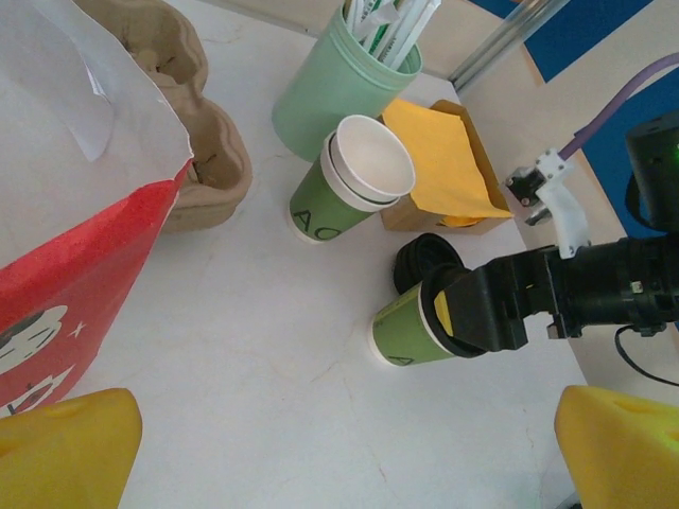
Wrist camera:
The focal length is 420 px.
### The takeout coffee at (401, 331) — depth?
0.393 m

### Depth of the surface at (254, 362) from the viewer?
0.367 m

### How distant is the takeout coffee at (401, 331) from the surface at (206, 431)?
0.188 m

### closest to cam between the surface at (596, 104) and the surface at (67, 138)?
the surface at (67, 138)

